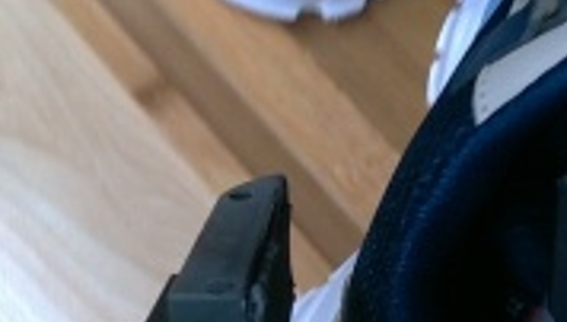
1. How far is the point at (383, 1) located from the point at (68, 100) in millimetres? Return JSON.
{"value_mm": 239}
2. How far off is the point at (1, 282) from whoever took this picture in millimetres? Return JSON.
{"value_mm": 360}
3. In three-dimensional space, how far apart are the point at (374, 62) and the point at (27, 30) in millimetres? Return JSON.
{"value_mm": 268}
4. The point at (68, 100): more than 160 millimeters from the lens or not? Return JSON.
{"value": true}
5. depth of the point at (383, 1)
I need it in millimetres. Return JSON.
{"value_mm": 198}
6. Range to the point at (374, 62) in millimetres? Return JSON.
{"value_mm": 193}
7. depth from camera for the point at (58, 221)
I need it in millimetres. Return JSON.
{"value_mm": 369}
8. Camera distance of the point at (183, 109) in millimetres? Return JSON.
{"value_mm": 378}
